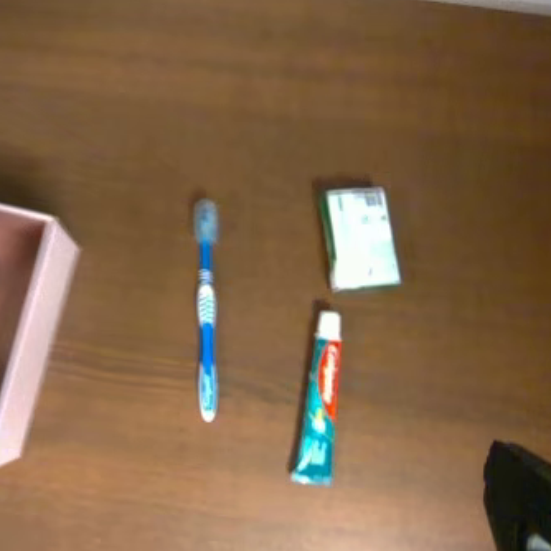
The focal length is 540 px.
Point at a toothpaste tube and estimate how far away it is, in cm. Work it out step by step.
Pixel: (314, 470)
Edges: (311, 484), (323, 313)
Span in pixels = √((323 − 311)² + (484 − 313)²) = 171 px
Physical span ≈ 14.4 cm
Distance from the camera = focal length × physical span / span in pixels = 540 × 14.4 / 171 = 45.5 cm
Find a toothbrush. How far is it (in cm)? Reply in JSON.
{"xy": [203, 207], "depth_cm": 47.6}
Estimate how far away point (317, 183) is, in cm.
50.5
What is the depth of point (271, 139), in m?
0.512
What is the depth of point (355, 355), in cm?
47.7
